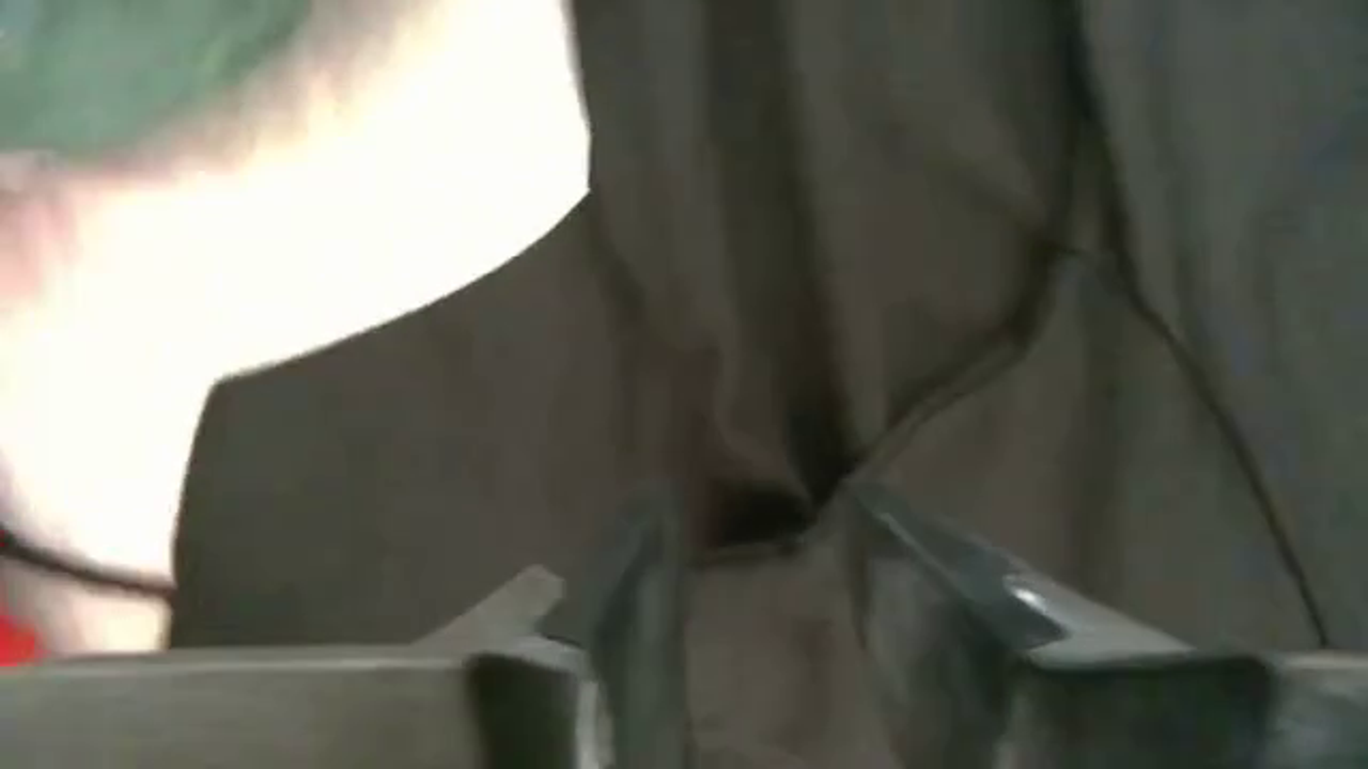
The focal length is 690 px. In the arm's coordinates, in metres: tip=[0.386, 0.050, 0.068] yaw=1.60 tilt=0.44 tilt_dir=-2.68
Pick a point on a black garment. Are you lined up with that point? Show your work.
Black garment: pixel (952, 263)
Spot straight below the gripper: (779, 481)
Gap right in the picture ≈ 0.039 m
Gap up in the picture ≈ 0.049 m
Picture right, in the arm's axes = (cos(yaw), sin(yaw)) = (cos(1.60), sin(1.60)) = (-0.029, 1.000)
Picture up, in the arm's axes = (-sin(yaw), cos(yaw)) = (-1.000, -0.029)
Move = gap right × picture right + gap up × picture up = 0.039 × (-0.029, 1.000) + 0.049 × (-1.000, -0.029) = (-0.050, 0.038) m
Target = tip + move = (0.386, 0.050) + (-0.050, 0.038) = (0.336, 0.088) m
Distance to move = √((-0.050)² + 0.038²) = 0.063 m
Lined up (within 0.02 m)? 0.063 ≥ 0.02, so no
